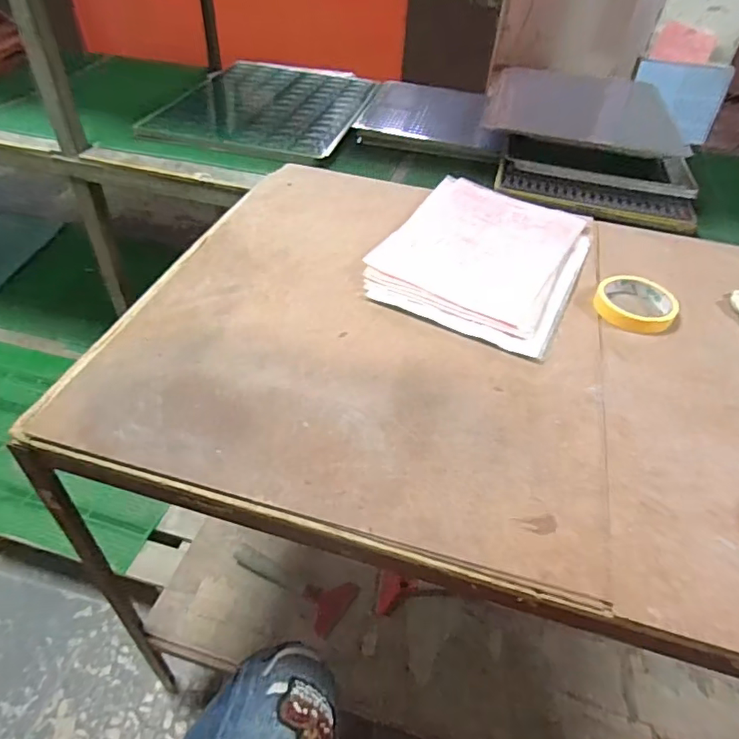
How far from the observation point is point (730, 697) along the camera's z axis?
826 mm

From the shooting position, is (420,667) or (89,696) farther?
(89,696)

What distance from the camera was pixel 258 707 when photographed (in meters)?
0.557

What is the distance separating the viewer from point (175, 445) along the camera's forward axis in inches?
19.15

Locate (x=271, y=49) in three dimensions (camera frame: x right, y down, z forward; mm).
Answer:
(-392, -1284, 2126)

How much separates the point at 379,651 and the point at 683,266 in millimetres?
748

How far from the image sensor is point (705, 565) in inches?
17.04

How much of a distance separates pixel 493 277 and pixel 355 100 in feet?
2.650

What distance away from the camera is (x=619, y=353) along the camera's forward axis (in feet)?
1.999

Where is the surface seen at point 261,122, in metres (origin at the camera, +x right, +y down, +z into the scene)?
(-0.226, -0.516, 1.106)

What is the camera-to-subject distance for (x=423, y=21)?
2012 mm

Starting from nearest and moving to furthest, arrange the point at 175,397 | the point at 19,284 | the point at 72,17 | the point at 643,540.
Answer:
the point at 643,540 < the point at 175,397 < the point at 19,284 < the point at 72,17

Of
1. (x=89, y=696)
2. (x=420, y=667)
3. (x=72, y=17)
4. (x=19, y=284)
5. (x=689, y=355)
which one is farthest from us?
(x=72, y=17)

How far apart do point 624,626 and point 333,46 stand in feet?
7.524

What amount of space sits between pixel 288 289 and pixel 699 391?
0.486m

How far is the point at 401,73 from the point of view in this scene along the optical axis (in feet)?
7.015

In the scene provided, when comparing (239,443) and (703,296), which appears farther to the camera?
(703,296)

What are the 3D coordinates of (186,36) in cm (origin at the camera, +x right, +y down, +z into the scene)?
(-75.1, -136.7, 217.4)

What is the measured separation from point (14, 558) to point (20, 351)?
57.8 centimetres

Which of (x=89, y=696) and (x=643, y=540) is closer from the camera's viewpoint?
(x=643, y=540)

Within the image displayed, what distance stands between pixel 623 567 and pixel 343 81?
134.7 cm

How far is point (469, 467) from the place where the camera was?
487 millimetres

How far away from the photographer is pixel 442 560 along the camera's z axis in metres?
0.429
